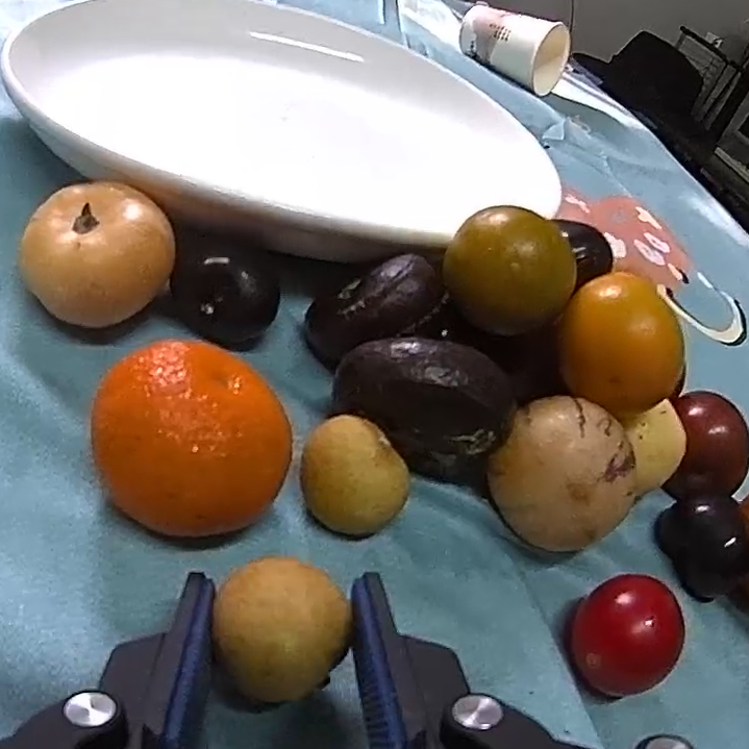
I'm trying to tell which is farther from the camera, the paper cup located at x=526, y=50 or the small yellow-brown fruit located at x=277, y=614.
The paper cup
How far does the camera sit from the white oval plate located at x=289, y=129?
~10.7 inches
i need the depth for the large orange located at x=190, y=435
~5.0 inches
